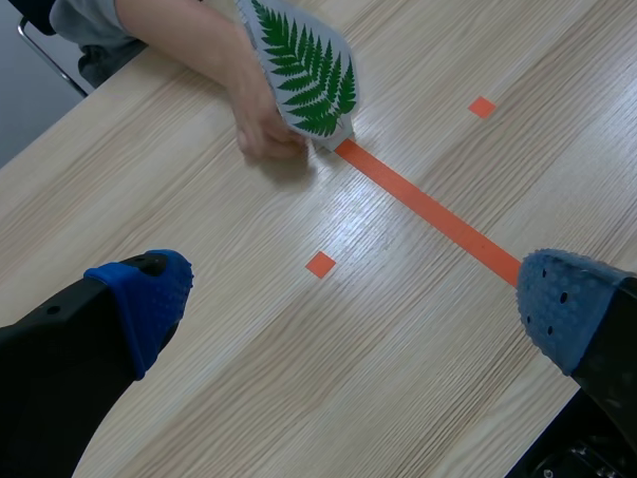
1. Range to the spot at (406, 275) in m?
About 0.348 m
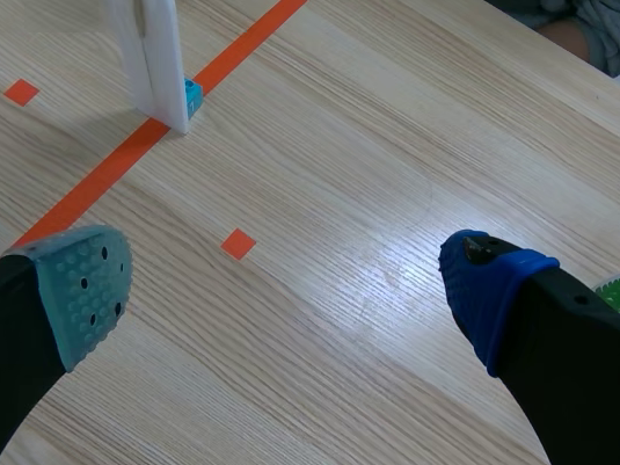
2. Range to the spot at (121, 200) in m?
About 0.352 m
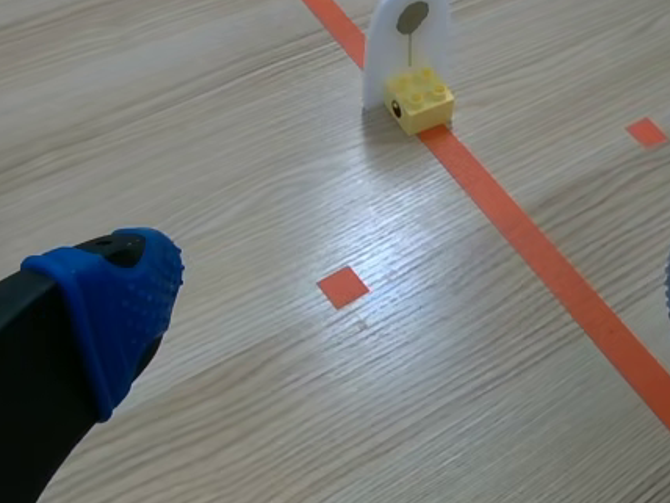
3. Range to the spot at (207, 356) in m?
About 0.309 m
